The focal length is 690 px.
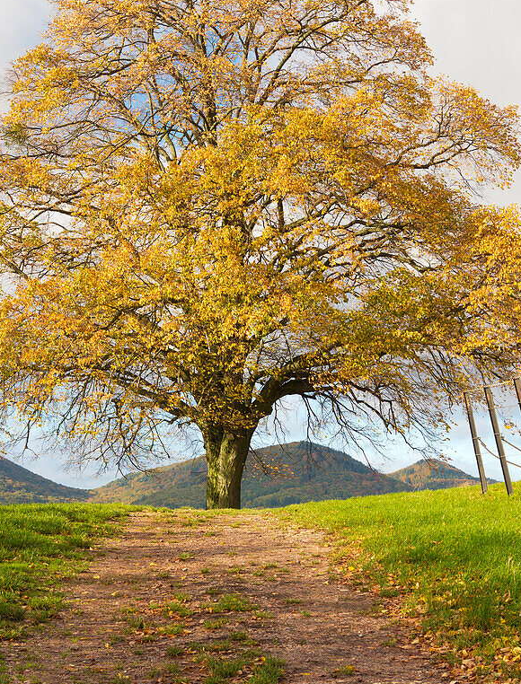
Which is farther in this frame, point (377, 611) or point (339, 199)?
point (339, 199)

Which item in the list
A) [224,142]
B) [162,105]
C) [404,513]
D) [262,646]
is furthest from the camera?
[162,105]

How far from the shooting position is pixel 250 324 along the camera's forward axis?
15318 millimetres

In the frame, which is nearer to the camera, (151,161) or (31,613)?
(31,613)

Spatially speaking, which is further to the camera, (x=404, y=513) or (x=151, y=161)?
(x=151, y=161)

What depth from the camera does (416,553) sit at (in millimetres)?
10194

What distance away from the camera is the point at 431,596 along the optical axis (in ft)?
28.4

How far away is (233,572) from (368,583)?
2.06m

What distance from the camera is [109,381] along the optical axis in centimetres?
1871

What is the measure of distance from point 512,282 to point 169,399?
30.2 feet

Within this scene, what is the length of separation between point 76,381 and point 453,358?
33.6 ft

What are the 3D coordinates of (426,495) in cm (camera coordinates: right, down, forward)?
(361, 334, 1559)

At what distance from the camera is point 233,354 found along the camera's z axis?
17839 mm

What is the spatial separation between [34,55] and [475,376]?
1529cm

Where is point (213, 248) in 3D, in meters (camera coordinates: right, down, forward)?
(-1.09, -2.17, 15.68)

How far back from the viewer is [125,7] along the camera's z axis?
1896 cm

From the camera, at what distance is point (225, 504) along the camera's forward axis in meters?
19.3

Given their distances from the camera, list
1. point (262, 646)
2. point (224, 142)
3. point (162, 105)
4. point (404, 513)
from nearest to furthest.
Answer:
point (262, 646)
point (404, 513)
point (224, 142)
point (162, 105)

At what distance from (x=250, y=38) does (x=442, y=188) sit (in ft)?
24.6

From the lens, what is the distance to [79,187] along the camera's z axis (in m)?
19.8

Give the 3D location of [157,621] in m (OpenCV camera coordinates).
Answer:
(-1.26, 3.39, 8.52)

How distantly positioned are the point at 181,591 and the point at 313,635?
2267mm

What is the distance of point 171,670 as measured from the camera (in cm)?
710
